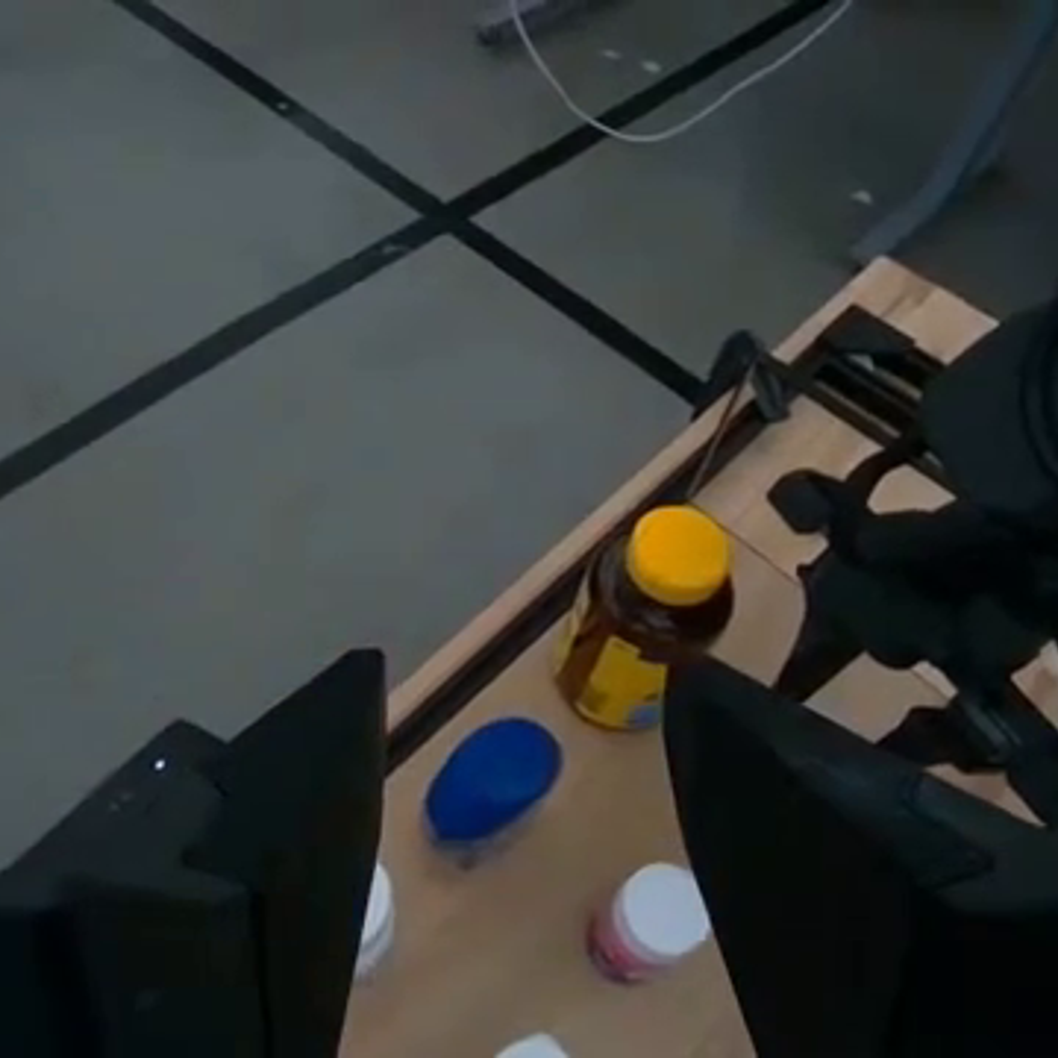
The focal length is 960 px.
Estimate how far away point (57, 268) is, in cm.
194.9
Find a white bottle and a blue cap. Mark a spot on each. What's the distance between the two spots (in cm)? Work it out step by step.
White bottle: at (653, 921), depth ≈ 39.7 cm
Blue cap: at (495, 777), depth ≈ 41.2 cm
Difference across the image ≈ 8.7 cm
Depth difference = 41.2 − 39.7 = 1.5 cm
Distance = √(difference across the image² + depth difference²) = √(8.7² + 1.5²) = 8.8 cm
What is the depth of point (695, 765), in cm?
9.7
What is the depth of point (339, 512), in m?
1.671
